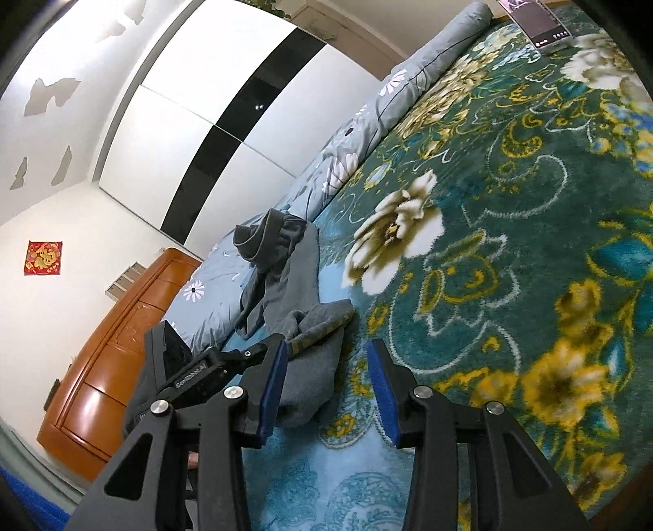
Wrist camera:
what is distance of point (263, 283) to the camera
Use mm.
Approx. 599 millimetres

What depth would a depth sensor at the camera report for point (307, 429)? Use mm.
Approx. 200 millimetres

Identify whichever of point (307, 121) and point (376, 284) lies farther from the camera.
Point (307, 121)

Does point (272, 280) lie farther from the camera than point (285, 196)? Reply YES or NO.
NO

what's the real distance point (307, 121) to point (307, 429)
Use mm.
Approx. 1893 millimetres

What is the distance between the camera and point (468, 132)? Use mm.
Approx. 214 millimetres

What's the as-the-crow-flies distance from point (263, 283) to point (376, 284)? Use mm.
Approx. 417 millimetres

